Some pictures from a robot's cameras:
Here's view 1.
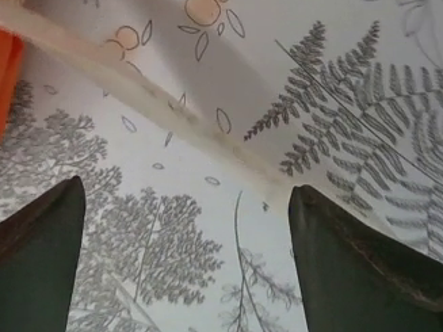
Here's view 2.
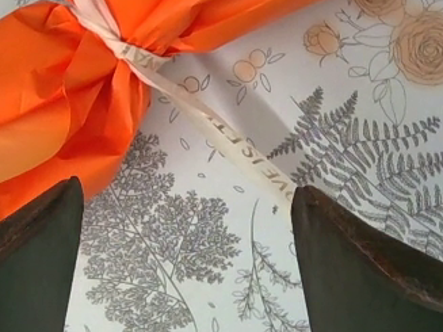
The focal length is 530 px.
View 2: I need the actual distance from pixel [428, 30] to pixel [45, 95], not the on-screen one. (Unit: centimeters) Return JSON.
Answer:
{"estimate_cm": 20.0}
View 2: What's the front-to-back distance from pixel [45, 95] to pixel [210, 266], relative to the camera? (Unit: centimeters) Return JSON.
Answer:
{"estimate_cm": 7.3}
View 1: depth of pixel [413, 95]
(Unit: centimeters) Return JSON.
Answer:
{"estimate_cm": 18.9}
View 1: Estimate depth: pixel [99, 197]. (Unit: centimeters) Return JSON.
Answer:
{"estimate_cm": 20.9}
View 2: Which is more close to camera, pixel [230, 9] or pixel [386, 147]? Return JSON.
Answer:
{"estimate": "pixel [230, 9]"}
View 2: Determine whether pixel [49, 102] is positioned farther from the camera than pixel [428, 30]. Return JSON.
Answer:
{"estimate": false}
